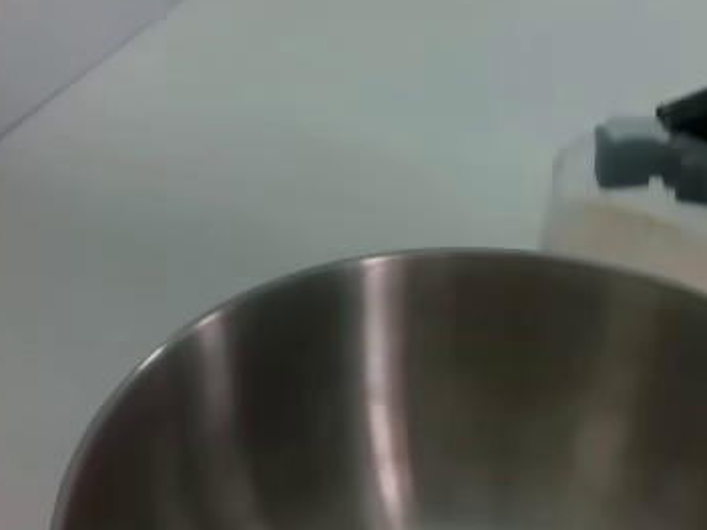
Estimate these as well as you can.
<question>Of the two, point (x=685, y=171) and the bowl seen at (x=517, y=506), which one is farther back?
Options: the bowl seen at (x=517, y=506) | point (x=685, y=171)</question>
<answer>point (x=685, y=171)</answer>
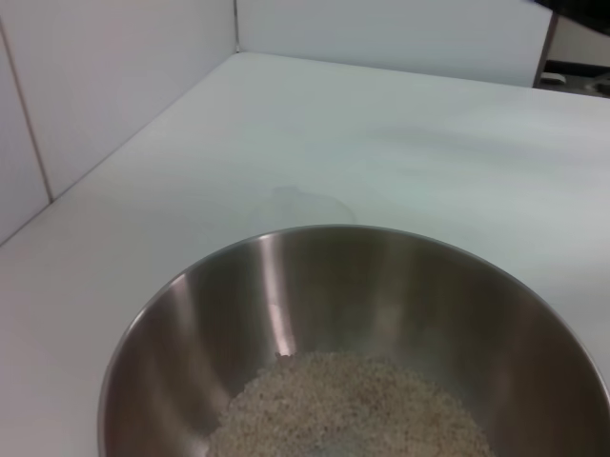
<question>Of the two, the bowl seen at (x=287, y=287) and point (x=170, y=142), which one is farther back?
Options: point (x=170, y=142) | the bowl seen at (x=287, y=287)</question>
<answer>point (x=170, y=142)</answer>
